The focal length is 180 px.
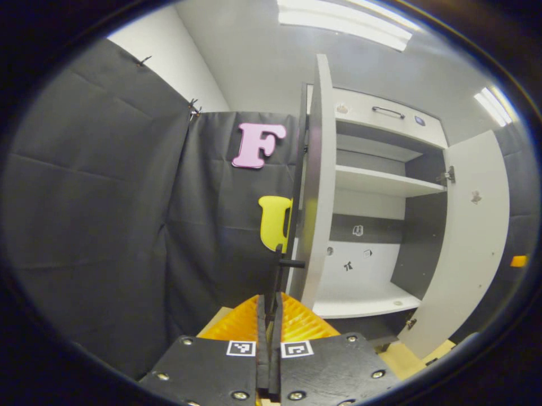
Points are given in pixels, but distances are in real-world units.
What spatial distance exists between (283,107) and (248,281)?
270.8 cm

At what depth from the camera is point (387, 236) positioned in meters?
0.690

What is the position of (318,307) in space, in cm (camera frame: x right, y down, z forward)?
(16.2, 40.1, 50.4)

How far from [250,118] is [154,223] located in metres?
0.952

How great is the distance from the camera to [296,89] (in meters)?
2.000

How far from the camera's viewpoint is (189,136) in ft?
3.292

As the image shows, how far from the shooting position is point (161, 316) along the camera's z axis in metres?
0.716

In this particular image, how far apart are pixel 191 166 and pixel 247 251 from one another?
63.6 cm

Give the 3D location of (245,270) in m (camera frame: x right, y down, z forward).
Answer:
(-0.140, 0.433, 0.940)

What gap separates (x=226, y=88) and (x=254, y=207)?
7.820ft

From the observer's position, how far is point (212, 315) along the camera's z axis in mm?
885

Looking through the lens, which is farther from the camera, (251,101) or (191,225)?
(251,101)

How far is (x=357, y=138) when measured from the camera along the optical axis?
21.27 inches

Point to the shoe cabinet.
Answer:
(376, 185)

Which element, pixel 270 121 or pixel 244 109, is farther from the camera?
pixel 244 109

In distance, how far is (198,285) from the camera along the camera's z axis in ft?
2.973

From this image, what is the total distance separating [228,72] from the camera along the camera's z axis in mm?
1782

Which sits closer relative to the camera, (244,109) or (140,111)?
(140,111)
